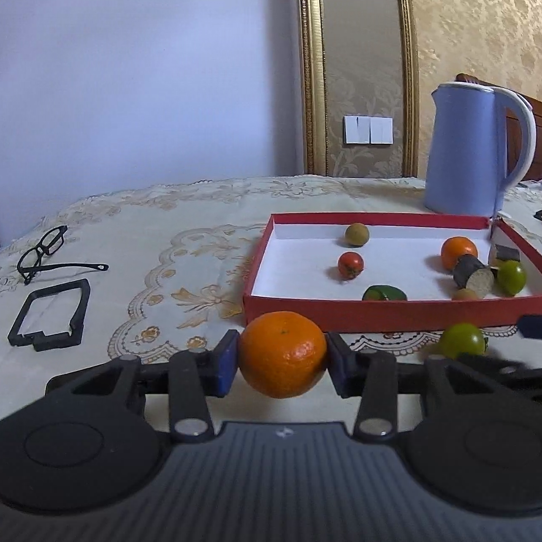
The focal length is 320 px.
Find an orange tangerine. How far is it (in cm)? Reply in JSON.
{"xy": [282, 354], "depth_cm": 11.9}
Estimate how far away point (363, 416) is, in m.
0.066
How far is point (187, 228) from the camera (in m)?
0.461
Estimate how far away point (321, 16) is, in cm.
72.9
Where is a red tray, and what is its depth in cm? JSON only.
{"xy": [403, 316], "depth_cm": 22.9}
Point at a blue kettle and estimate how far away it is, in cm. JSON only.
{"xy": [472, 150], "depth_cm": 41.3}
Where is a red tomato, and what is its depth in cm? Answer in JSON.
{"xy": [350, 264], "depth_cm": 30.2}
